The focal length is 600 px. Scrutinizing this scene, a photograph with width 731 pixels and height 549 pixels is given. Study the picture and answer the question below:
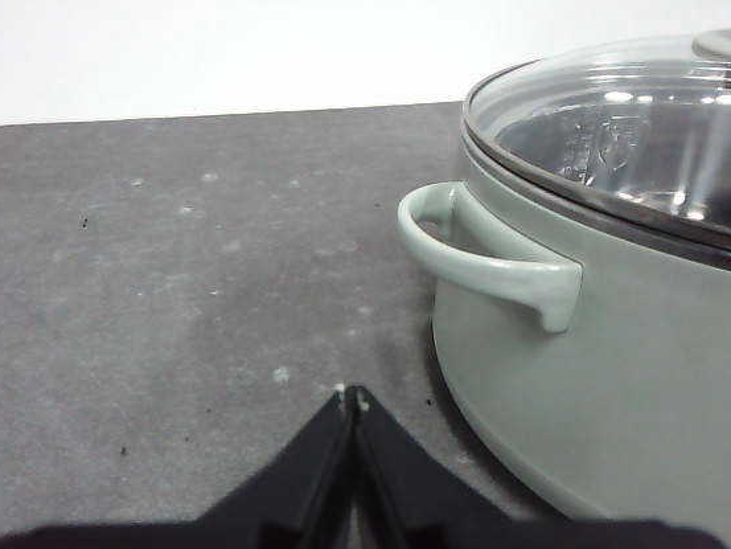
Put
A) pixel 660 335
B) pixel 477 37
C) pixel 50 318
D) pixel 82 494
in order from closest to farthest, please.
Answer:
pixel 660 335, pixel 82 494, pixel 50 318, pixel 477 37

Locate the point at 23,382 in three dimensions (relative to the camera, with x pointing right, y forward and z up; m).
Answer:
(-0.180, 0.312, -0.057)

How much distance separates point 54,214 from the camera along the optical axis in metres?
0.487

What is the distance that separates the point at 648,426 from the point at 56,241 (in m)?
0.424

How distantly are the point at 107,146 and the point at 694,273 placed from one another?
0.615m

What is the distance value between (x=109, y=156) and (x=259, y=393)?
0.404 metres

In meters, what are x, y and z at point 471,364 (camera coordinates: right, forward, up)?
(0.039, 0.221, -0.033)

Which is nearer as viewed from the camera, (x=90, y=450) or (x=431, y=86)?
(x=90, y=450)

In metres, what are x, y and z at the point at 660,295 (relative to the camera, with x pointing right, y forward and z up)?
(0.071, 0.147, -0.005)

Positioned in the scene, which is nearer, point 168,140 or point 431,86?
point 168,140

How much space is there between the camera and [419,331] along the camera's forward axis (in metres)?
0.352

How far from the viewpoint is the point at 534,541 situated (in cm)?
5.4

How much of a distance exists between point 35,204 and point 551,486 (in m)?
0.476

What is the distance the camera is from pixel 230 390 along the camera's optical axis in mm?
309

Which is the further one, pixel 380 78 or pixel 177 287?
pixel 380 78

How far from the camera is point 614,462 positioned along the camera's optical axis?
0.575 feet

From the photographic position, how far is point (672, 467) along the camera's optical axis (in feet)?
0.537

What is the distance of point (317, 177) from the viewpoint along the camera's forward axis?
0.555 metres

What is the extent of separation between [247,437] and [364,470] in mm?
193

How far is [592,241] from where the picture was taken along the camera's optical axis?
6.15 inches

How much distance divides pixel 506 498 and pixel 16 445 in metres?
0.223

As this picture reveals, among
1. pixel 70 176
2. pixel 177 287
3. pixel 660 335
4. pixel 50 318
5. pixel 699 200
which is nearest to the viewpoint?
pixel 660 335

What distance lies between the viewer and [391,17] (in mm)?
721
